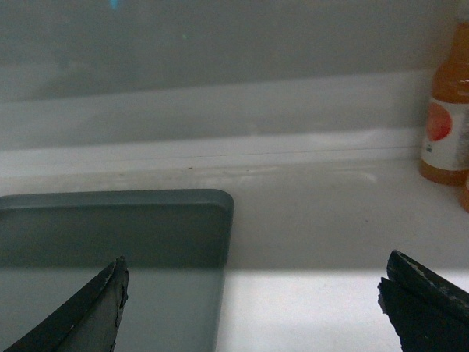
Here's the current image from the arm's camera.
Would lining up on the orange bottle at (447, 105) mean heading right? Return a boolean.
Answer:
true
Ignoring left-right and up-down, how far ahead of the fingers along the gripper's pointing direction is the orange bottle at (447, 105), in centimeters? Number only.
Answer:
26.1
